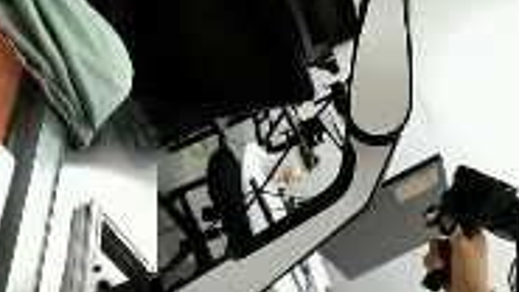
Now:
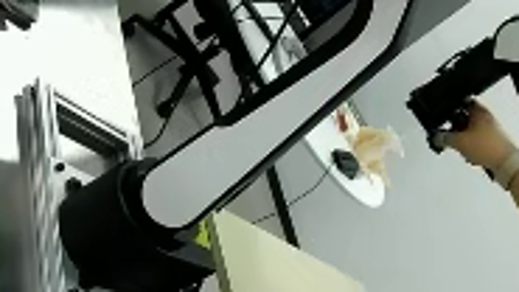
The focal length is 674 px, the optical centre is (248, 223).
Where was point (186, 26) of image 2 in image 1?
[195, 208]
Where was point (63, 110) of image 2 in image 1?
[106, 229]
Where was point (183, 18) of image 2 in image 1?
[194, 200]
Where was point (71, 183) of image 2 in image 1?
[102, 284]
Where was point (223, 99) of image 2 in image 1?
hidden
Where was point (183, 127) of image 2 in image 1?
out of view
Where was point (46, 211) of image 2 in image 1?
out of view
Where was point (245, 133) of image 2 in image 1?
[257, 261]
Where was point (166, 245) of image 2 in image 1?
out of view
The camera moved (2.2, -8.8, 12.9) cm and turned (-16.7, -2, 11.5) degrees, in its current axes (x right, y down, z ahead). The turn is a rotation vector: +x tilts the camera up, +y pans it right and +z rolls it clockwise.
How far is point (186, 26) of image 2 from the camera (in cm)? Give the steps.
Match in image 1: (195, 208)
Lens distortion: small
Without the rotation = (195, 208) rotated by (16.7, 2, -11.5) degrees = (194, 15)
Disparity in y = 15 − 26 = -11 px
Pixels from centre = 15 − 223 = -208 px
Depth = (focal length × move down − pixels from centre × move ahead) / disparity = (674 × (-8.8) − (-208) × 12.9) / (-11) = (-5931.2 − (-2683.2)) / (-11) = -3248 / (-11) = 295.3 cm
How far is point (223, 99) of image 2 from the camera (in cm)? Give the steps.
Match in image 1: hidden, so can't triangulate
Depth by eye ≈ 303.1 cm
